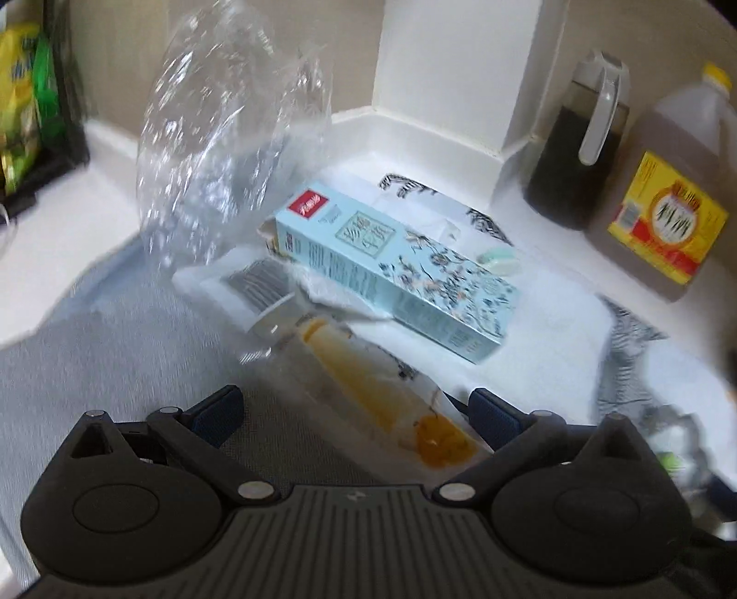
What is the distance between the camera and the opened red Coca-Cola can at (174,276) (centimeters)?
There isn't an opened red Coca-Cola can in this view.
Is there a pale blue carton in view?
yes
